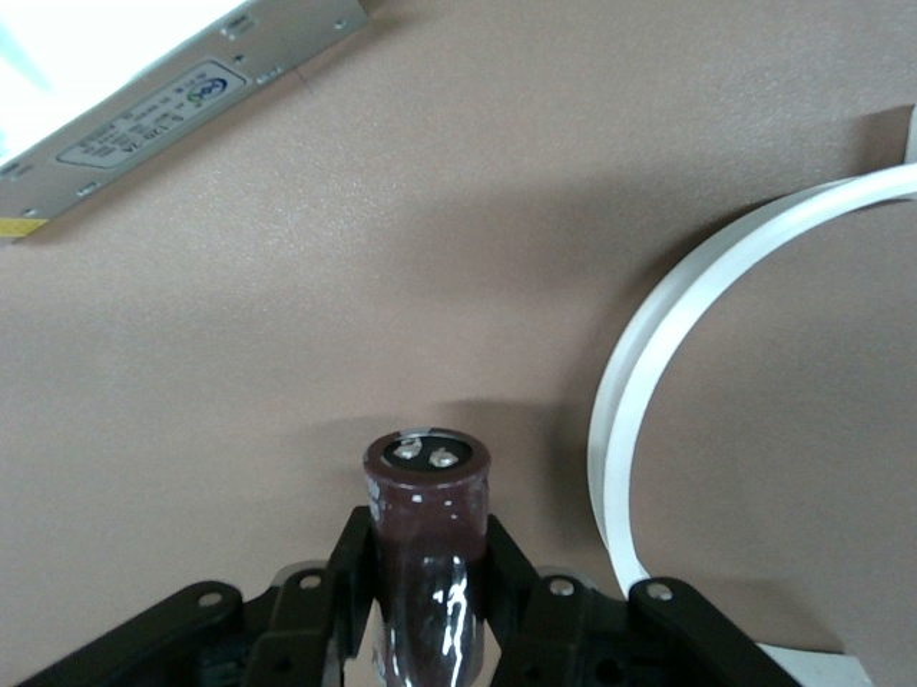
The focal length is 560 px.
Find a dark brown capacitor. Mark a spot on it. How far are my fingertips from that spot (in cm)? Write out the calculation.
Where the fingertips would meet: pixel (428, 559), depth ≈ 16.4 cm
Dark brown capacitor: pixel (426, 523), depth ≈ 12.6 cm
Ahead = object depth - fingertip depth = 12.6 - 16.4 = -3.8 cm
Right of the fingertips ≈ 0.2 cm
Down from the fingertips ≈ -2.3 cm
Straight-line distance = √(ahead² + right² + down²) = √((-3.8)² + 0.2² + (-2.3)²) = 4.4 cm
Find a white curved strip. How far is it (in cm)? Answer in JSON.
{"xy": [621, 414], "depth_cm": 14.6}
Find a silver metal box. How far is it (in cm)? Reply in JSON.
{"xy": [174, 78], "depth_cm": 12.7}
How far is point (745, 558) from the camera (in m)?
0.18
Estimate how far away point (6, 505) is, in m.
0.19
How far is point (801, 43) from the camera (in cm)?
14.6
